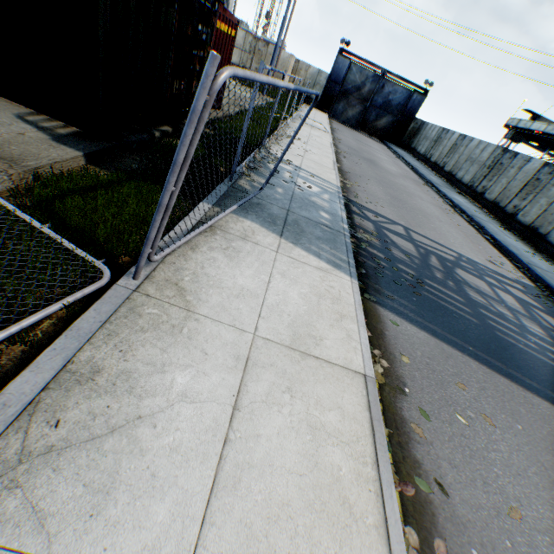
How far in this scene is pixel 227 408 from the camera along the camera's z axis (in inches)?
90.2

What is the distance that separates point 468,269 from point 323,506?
8142 millimetres

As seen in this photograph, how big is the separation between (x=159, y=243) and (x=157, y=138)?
4.71 metres

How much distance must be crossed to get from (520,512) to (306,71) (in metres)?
38.6

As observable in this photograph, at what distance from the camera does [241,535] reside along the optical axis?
5.66 ft

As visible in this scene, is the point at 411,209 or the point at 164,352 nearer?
the point at 164,352

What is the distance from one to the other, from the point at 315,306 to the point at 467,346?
9.90 ft

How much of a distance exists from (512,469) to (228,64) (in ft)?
44.6

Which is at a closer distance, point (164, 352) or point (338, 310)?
point (164, 352)

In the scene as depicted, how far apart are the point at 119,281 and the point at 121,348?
0.84 m

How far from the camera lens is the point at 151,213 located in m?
3.99

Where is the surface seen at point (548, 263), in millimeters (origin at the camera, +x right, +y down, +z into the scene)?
(11389, -563, 11625)

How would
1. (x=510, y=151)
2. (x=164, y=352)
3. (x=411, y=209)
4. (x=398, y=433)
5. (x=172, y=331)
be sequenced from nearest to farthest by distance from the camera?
(x=164, y=352) < (x=172, y=331) < (x=398, y=433) < (x=411, y=209) < (x=510, y=151)

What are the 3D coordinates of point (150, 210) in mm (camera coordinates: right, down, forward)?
(-1880, -981, 4105)

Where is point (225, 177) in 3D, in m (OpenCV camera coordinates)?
(-1.24, -2.38, 6.64)

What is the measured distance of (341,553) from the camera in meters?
1.83

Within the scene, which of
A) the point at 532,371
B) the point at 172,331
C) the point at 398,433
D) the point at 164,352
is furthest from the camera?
the point at 532,371

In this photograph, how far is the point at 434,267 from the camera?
7.11m

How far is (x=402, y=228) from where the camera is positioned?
8.81 m

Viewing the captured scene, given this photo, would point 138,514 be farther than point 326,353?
No

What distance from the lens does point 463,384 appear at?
394 centimetres

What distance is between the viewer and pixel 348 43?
1171 inches

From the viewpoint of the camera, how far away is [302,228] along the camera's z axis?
557cm
